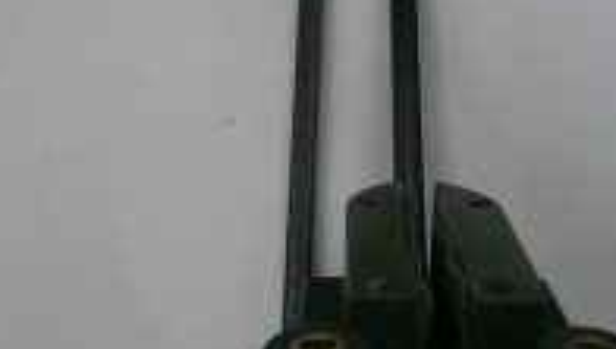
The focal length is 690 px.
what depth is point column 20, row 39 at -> 15.5 centimetres
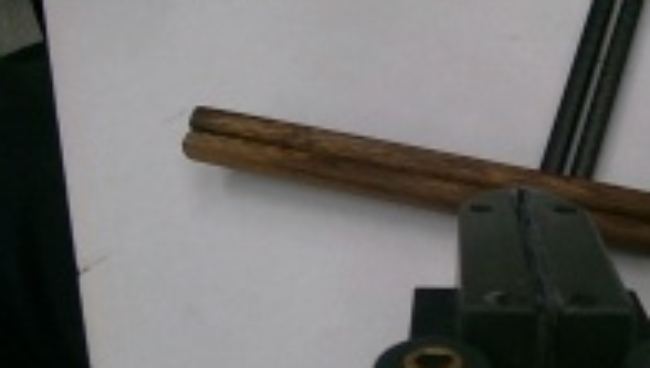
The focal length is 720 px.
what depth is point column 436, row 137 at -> 16.8 centimetres
